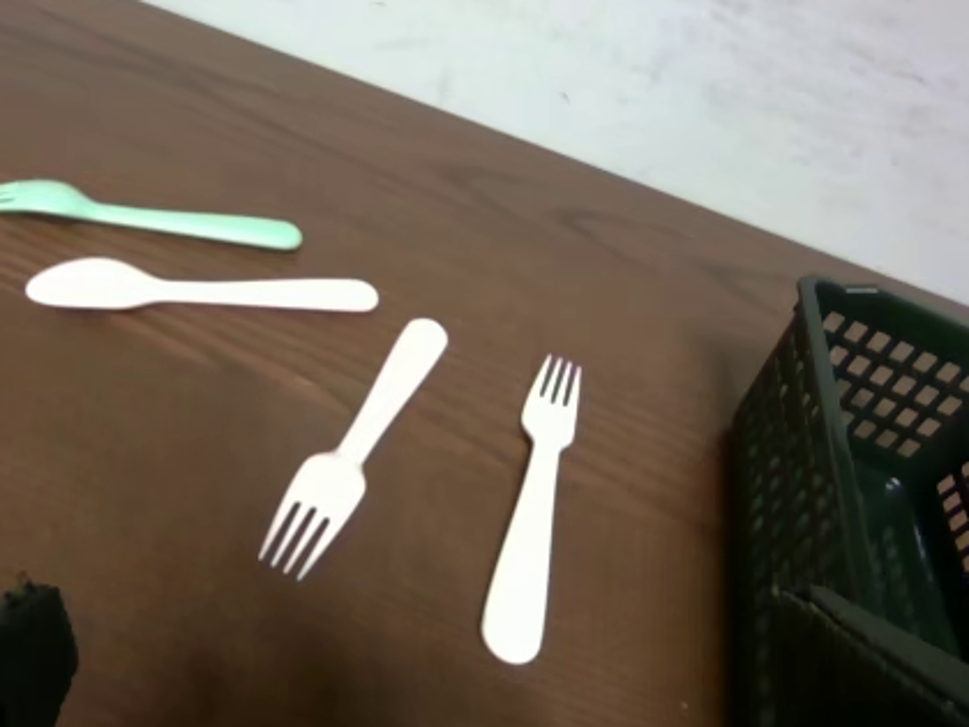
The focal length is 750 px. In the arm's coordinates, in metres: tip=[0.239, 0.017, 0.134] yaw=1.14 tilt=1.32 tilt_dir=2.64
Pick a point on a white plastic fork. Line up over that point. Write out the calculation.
White plastic fork: pixel (552, 405)
Where the gripper would land: below the image
Offset right in the image ~ 0.114 m
Offset up in the image ~ 0.213 m
Image right, in the arm's axes = (cos(yaw), sin(yaw)) = (cos(1.14), sin(1.14)) = (0.418, 0.909)
Image up, in the arm's axes = (-sin(yaw), cos(yaw)) = (-0.909, 0.418)
Move = offset right * image right + offset up * image up = 0.114 * (0.418, 0.909) + 0.213 * (-0.909, 0.418) = (-0.146, 0.193) m
Target = tip + move = (0.239, 0.017) + (-0.146, 0.193) = (0.093, 0.210) m
Length of the move = sqrt((-0.146)**2 + 0.193**2) = 0.242 m
Lined up before moving (within 0.02 m)? 0.242 >= 0.02, so no
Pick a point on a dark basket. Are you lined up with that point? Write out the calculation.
Dark basket: pixel (926, 499)
Where the gripper would land: below the image
Offset right in the image ~ 0.309 m
Offset up in the image ~ 0.188 m
Image right, in the arm's axes = (cos(yaw), sin(yaw)) = (cos(1.14), sin(1.14)) = (0.418, 0.909)
Image up, in the arm's axes = (-sin(yaw), cos(yaw)) = (-0.909, 0.418)
Move = offset right * image right + offset up * image up = 0.309 * (0.418, 0.909) + 0.188 * (-0.909, 0.418) = (-0.042, 0.359) m
Target = tip + move = (0.239, 0.017) + (-0.042, 0.359) = (0.197, 0.376) m
Length of the move = sqrt((-0.042)**2 + 0.359**2) = 0.361 m
Lined up (within 0.02 m)? 0.361 >= 0.02, so no
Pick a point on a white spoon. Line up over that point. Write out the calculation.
White spoon: pixel (86, 282)
Where the gripper would land: below the image
Offset right in the image ~ -0.109 m
Offset up in the image ~ 0.222 m
Image right, in the arm's axes = (cos(yaw), sin(yaw)) = (cos(1.14), sin(1.14)) = (0.418, 0.909)
Image up, in the arm's axes = (-sin(yaw), cos(yaw)) = (-0.909, 0.418)
Move = offset right * image right + offset up * image up = -0.109 * (0.418, 0.909) + 0.222 * (-0.909, 0.418) = (-0.247, -0.006) m
Target = tip + move = (0.239, 0.017) + (-0.247, -0.006) = (-0.008, 0.011) m
Length of the move = sqrt((-0.247)**2 + (-0.006)**2) = 0.247 m
Lined up before moving (within 0.02 m)? 0.247 >= 0.02, so no
